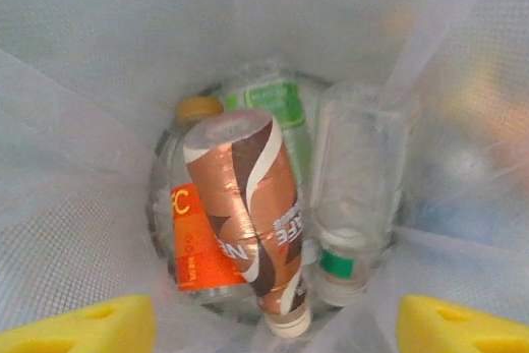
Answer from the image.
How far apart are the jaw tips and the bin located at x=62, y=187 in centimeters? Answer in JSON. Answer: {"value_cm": 15.2}
